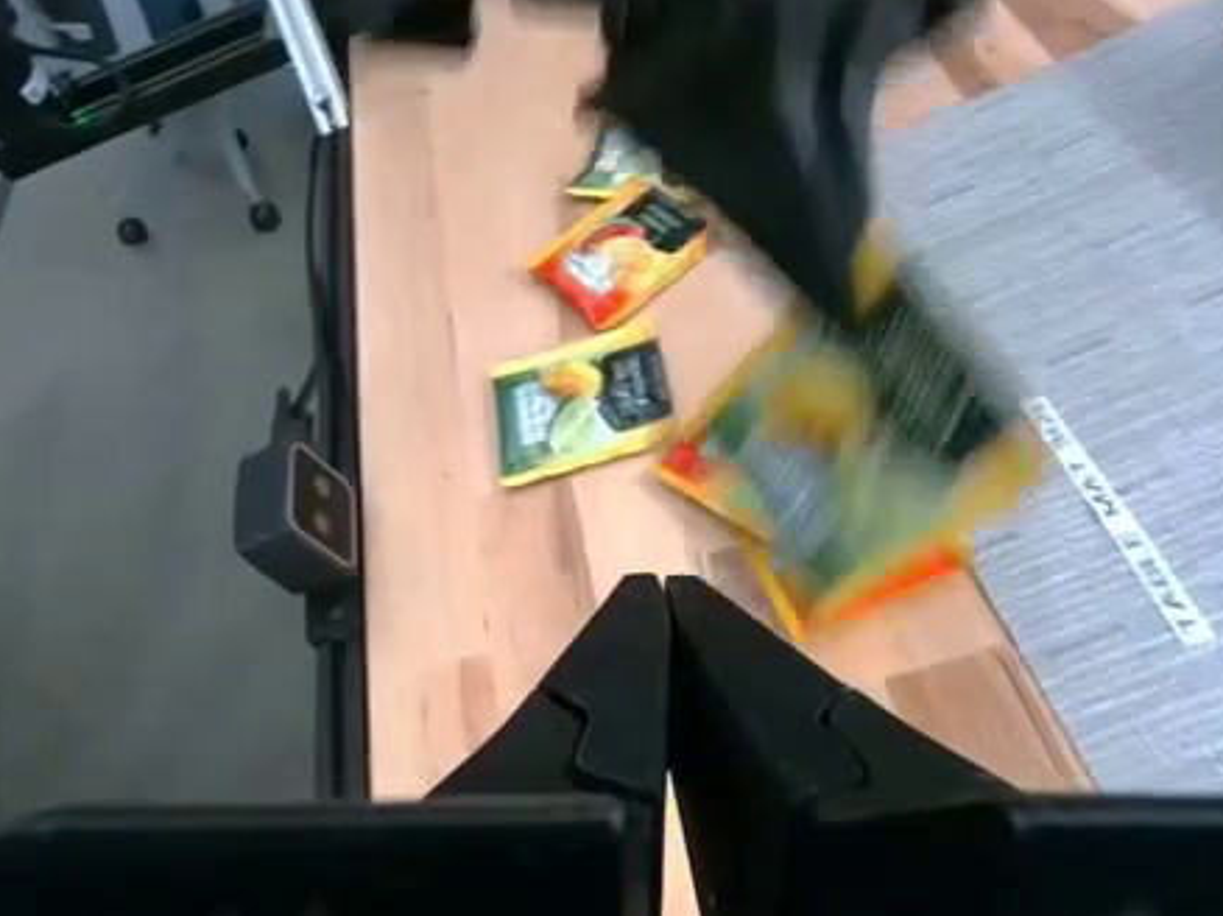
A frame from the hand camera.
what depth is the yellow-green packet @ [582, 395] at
Estimated at 39.4 cm.

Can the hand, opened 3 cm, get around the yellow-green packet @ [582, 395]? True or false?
false

